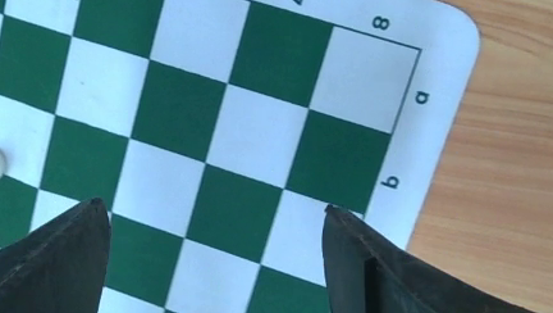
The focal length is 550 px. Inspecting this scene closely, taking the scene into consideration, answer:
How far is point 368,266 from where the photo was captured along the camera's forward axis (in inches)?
3.87

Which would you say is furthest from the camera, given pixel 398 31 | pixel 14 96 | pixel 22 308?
pixel 14 96

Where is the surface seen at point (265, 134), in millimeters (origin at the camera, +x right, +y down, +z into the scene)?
(-5, -10, 242)

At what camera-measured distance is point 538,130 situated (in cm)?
23.2

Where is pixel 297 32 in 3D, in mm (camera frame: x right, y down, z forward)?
(9, -53, 234)

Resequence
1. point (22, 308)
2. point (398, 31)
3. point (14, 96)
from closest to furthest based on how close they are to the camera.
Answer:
point (22, 308)
point (398, 31)
point (14, 96)

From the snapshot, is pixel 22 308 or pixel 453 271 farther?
pixel 453 271

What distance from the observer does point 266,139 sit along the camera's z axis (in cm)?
24.3

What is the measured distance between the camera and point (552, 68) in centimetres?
22.7

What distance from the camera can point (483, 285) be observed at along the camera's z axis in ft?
0.800

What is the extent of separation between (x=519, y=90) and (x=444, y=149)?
0.037 meters

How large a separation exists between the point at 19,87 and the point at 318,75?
13.9 centimetres

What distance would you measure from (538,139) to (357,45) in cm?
8.3

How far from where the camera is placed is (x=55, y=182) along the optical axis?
0.837 feet

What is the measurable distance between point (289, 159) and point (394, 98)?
52mm

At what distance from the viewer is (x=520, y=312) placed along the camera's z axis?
0.080 m

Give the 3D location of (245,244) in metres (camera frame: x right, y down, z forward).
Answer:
(-0.015, 0.040, 0.251)

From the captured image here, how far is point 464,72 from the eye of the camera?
231mm

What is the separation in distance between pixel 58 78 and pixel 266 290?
5.40 inches

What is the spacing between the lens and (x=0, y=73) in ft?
0.818

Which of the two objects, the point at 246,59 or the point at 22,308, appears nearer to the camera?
the point at 22,308

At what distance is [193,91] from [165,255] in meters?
0.078

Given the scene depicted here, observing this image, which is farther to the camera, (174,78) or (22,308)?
(174,78)
